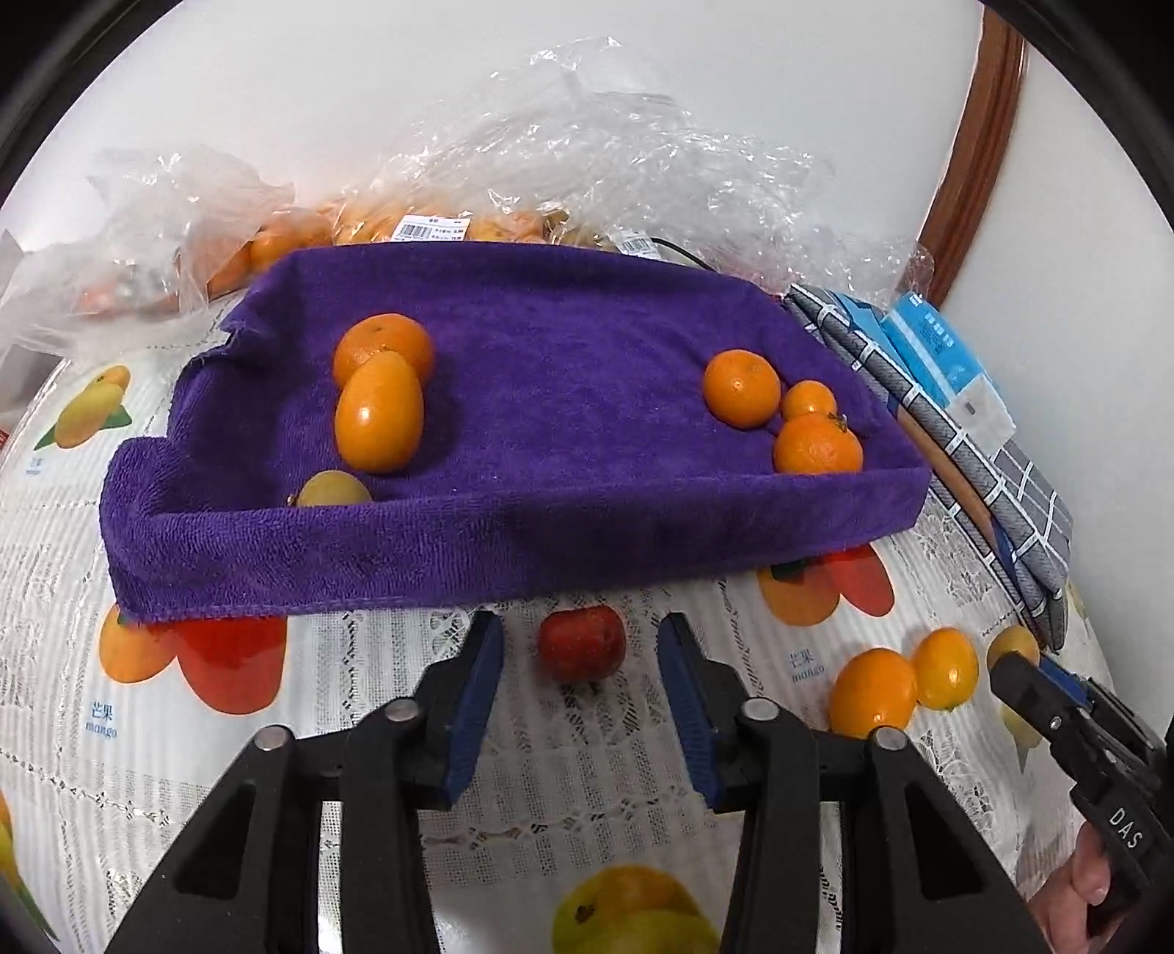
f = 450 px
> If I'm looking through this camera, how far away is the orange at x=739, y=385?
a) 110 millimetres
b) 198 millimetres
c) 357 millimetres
b)
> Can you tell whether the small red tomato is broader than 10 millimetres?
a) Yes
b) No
a)
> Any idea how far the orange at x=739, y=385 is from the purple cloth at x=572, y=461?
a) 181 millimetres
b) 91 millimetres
b)
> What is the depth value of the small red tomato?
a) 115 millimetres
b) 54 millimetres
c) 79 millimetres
a)
